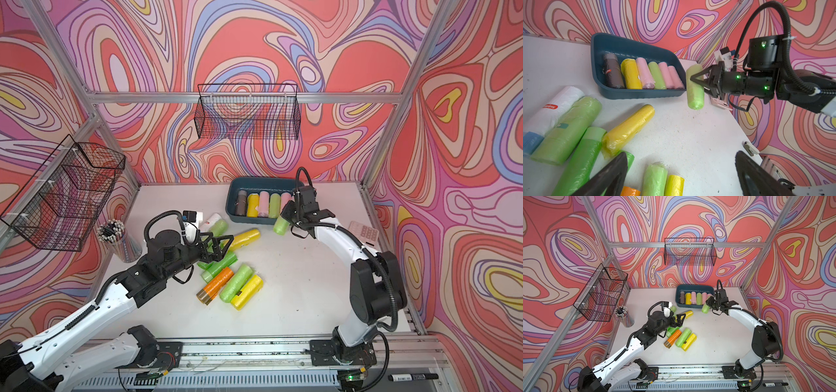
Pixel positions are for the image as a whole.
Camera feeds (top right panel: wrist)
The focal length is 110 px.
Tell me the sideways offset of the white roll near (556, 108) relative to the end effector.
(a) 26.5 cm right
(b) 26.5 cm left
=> (b)
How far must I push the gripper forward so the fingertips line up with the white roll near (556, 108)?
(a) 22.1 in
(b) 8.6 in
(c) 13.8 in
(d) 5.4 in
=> (d)
